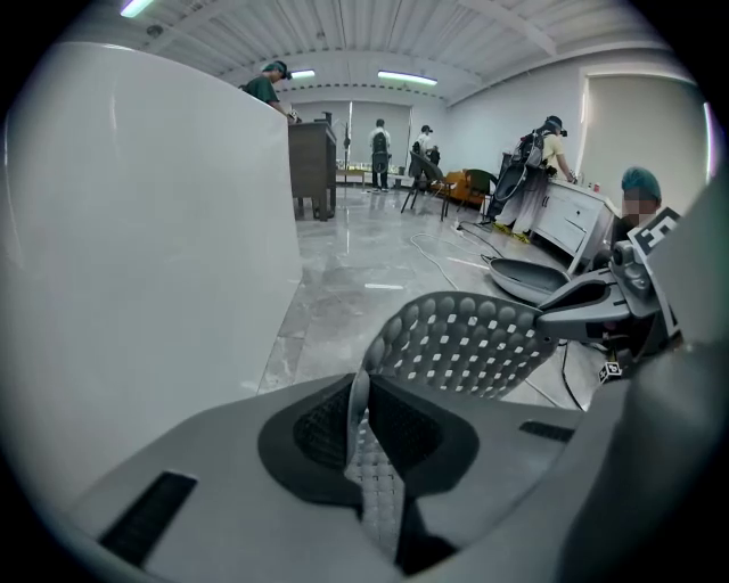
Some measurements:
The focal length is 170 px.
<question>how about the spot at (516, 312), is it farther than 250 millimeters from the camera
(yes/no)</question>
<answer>no</answer>
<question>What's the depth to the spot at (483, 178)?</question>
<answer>1817 millimeters</answer>
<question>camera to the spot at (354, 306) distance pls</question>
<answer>567 millimeters</answer>
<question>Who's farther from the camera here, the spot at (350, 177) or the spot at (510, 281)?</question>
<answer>the spot at (350, 177)</answer>
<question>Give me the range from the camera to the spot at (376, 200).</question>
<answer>2329 millimeters</answer>
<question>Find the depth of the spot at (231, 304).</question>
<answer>262 millimeters</answer>
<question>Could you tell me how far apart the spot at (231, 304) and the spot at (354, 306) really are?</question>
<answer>369 millimeters</answer>
